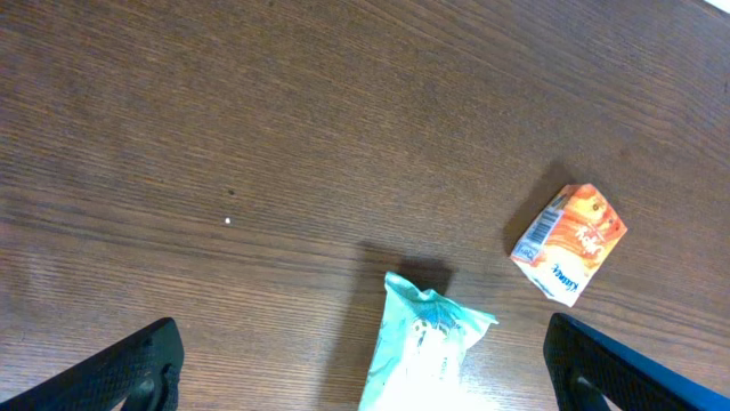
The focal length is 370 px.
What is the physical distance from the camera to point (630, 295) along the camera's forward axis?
320mm

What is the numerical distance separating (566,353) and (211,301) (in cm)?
19.1

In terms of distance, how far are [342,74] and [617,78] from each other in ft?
0.713

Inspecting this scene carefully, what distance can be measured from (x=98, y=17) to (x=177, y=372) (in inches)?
7.16

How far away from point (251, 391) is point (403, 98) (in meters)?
0.207

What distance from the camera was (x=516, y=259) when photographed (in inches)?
10.59

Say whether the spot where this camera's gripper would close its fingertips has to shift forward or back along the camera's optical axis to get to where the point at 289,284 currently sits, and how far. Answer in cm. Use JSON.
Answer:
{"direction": "forward", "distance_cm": 13.4}

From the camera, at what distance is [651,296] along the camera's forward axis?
12.91 inches

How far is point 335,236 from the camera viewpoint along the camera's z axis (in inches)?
9.19

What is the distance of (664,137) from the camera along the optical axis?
1.002ft

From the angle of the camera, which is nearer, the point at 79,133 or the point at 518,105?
the point at 79,133

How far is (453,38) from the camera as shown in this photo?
0.238 meters

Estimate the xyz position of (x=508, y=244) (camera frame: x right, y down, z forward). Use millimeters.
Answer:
(105, 28, 273)

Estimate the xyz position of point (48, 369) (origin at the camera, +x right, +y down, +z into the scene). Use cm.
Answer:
(-17.0, 8.7, 19.7)

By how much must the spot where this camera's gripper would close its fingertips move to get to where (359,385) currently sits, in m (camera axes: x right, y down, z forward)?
(-0.003, 0.089, 0.158)

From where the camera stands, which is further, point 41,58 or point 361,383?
point 361,383

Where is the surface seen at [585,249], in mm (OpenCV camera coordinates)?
(155, 30, 260)

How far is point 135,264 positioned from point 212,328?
0.057 metres

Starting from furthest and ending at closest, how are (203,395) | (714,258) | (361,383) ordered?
(714,258), (361,383), (203,395)

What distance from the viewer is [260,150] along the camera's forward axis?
213 mm

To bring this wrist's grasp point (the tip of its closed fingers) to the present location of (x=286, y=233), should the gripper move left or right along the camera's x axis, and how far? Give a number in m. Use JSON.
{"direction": "left", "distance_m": 0.047}

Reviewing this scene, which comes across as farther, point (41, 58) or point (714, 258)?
point (714, 258)

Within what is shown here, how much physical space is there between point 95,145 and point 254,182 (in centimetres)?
8.1

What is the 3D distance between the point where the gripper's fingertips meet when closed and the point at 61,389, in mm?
60

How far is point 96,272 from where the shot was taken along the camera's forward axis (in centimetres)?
19.7

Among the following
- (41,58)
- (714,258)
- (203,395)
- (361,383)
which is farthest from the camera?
(714,258)

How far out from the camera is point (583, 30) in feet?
0.875
